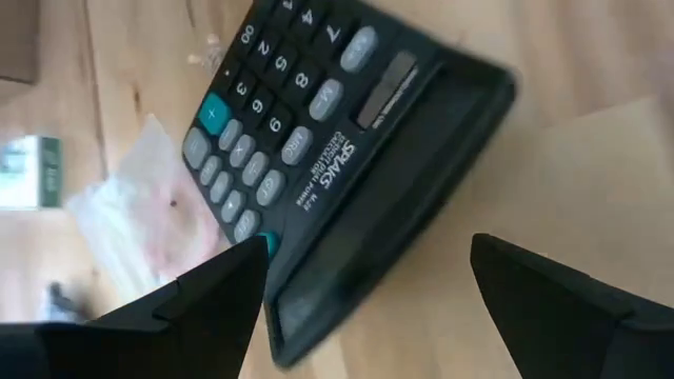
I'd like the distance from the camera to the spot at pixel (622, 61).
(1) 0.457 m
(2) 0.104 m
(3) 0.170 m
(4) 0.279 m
2
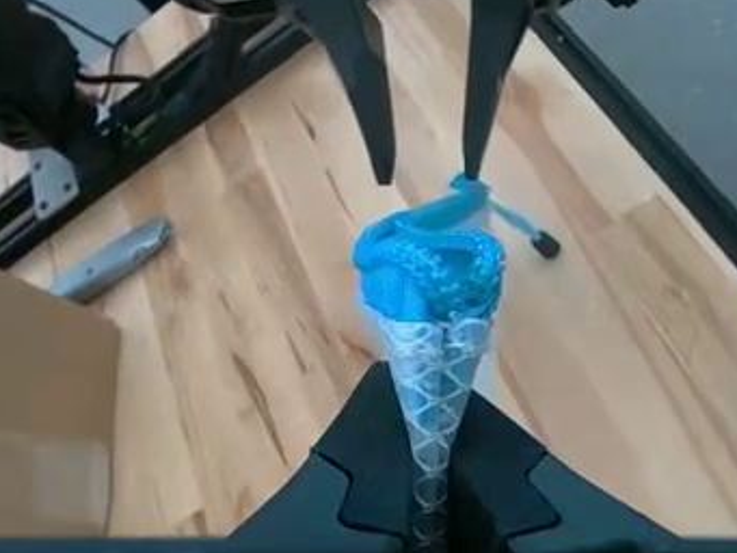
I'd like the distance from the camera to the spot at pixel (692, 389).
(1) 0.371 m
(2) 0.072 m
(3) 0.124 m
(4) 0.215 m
1
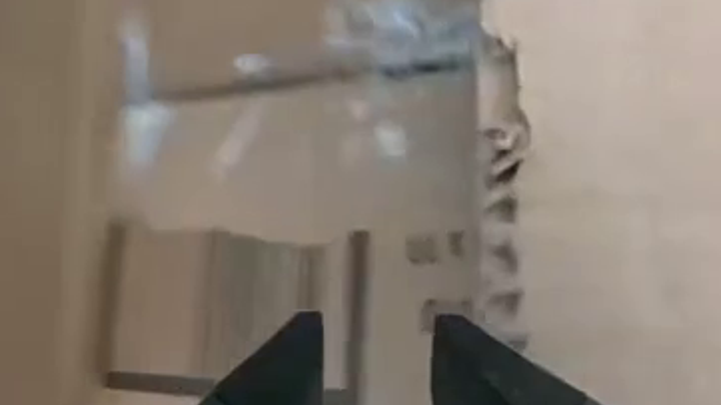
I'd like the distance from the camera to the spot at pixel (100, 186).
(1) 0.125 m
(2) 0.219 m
2
